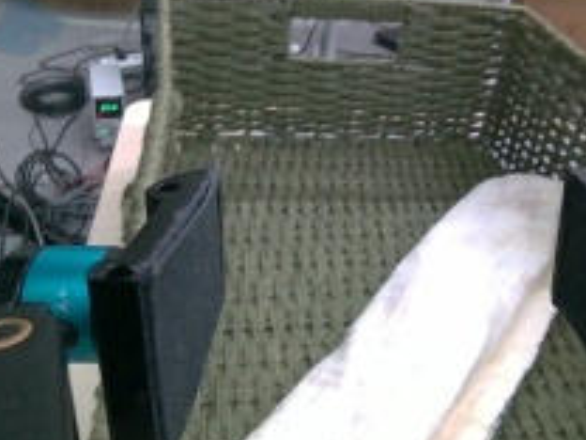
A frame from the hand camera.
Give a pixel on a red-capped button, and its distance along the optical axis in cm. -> This image doesn't seem to have a red-capped button in it.
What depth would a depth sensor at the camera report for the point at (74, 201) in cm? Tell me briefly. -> I'd say 140.4 centimeters.
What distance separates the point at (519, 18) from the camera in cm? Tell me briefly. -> It's roughly 42.7 centimeters from the lens.
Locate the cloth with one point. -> (426, 339)
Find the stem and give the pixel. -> I don't see a stem.
